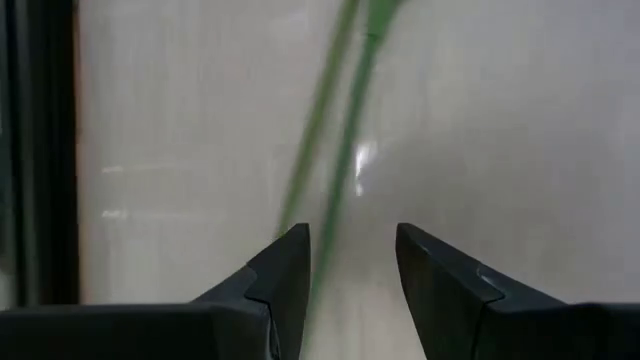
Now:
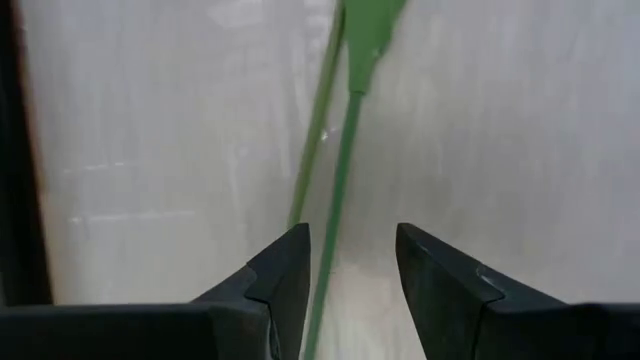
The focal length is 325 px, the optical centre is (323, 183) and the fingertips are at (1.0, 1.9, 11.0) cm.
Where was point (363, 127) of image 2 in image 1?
[375, 90]
